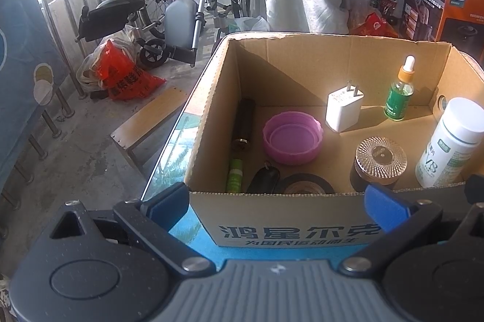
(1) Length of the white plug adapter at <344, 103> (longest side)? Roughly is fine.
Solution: Around 70 millimetres
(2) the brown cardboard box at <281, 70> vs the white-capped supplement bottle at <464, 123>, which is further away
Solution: The brown cardboard box
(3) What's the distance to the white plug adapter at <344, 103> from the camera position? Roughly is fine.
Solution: Around 345 millimetres
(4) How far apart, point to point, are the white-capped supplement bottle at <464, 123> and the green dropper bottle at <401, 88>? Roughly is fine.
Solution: Around 139 millimetres
